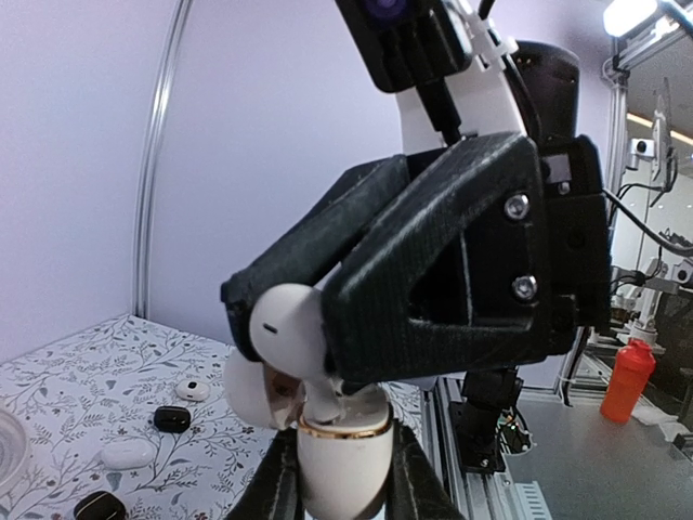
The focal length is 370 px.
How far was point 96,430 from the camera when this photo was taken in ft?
1.260

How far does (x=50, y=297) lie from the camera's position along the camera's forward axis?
0.554 meters

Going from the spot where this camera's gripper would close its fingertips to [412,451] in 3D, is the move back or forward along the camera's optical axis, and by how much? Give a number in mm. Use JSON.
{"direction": "back", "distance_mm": 17}

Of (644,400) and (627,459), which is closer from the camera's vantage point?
(627,459)

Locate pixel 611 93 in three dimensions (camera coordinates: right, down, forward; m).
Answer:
(0.575, -0.345, 0.596)

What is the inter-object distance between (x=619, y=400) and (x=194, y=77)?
117.7 centimetres

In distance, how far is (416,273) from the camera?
0.201 ft

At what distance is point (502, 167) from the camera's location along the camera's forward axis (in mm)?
80

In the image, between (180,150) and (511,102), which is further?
(180,150)

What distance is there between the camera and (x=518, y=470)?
0.438 meters

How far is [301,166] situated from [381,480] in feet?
2.331

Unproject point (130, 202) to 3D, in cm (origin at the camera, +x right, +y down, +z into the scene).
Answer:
(-49.8, -12.3, 76.3)

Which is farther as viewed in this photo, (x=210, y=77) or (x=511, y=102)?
(x=210, y=77)

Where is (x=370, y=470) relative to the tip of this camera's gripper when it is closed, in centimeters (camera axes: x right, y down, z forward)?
(0.5, -0.7, -2.6)

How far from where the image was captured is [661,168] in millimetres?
549

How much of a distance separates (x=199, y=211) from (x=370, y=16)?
2.506ft

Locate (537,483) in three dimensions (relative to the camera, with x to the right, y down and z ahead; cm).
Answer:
(27.7, 32.6, 40.6)

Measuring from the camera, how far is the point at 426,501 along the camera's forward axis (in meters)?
0.060

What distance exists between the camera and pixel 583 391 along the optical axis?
0.712 meters

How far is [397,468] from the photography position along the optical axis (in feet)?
0.240

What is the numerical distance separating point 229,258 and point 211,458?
18.50 inches

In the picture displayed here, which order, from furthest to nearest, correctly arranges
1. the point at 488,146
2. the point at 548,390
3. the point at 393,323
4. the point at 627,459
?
the point at 548,390 → the point at 627,459 → the point at 488,146 → the point at 393,323

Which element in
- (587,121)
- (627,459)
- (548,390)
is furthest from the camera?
(548,390)

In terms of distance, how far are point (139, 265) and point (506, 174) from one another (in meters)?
0.914

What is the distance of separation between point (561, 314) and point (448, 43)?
0.287 feet

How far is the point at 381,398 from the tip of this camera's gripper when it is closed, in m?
0.025

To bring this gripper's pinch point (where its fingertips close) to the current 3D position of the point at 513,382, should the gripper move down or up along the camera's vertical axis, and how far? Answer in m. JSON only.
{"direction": "down", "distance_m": 0.131}
